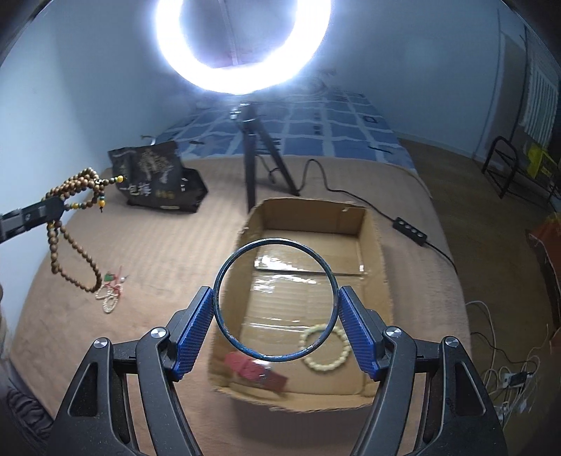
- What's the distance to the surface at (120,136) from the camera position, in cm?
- 61.3 centimetres
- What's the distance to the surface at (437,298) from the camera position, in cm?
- 25.2 centimetres
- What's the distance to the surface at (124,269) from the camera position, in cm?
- 32.5 centimetres
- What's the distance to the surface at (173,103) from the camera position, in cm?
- 86.9 centimetres
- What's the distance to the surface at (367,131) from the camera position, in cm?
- 67.8 centimetres
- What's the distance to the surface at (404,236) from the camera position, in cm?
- 33.3 centimetres
